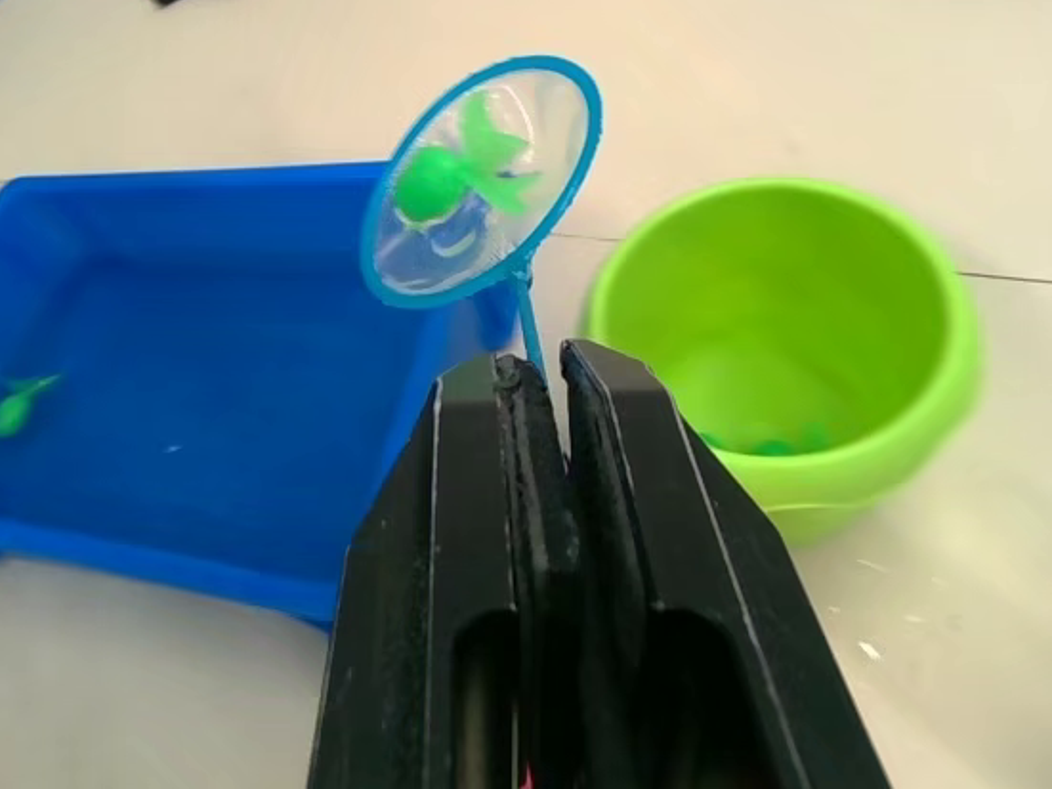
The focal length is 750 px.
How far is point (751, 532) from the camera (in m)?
0.063
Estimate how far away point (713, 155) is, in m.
0.379
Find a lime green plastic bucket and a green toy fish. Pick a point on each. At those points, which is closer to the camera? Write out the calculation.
Lime green plastic bucket: at (802, 319), depth ≈ 27.5 cm
Green toy fish: at (10, 417), depth ≈ 37.5 cm
Comparison: 27.5 < 37.5
Closer to the camera: lime green plastic bucket
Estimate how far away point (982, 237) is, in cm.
30.4
